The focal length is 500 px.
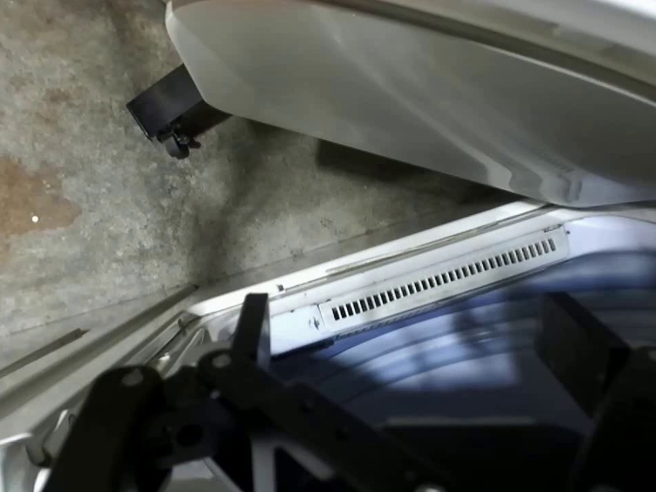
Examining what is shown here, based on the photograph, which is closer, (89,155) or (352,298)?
(352,298)

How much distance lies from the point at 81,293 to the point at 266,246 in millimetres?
405

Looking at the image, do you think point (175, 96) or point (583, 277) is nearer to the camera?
point (583, 277)

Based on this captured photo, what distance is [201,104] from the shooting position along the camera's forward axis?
2.993 feet

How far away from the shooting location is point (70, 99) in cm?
103.4

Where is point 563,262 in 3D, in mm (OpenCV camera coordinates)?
(311, 22, 675)

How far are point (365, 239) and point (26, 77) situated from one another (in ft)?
2.575

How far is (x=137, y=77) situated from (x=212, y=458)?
42.55 inches

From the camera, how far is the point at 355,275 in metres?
0.643

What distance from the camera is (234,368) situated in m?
0.111

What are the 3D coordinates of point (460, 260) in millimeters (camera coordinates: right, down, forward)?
(169, 19, 650)

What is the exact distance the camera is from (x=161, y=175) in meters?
1.055

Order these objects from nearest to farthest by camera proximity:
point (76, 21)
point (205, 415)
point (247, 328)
point (205, 415) < point (247, 328) < point (76, 21)

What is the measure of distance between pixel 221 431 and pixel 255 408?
0.083ft

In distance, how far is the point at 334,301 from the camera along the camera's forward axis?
25.54 inches

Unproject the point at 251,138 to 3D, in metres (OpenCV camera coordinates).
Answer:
(-0.163, -0.230, 1.068)

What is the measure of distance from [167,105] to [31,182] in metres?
0.380

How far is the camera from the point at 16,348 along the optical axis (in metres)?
1.017

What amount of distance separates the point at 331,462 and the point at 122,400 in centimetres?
4.6

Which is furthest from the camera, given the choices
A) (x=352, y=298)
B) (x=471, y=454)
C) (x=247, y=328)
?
(x=352, y=298)

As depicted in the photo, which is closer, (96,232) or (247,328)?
(247,328)

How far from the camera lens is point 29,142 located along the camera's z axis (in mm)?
1031

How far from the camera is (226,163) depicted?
1.065 meters
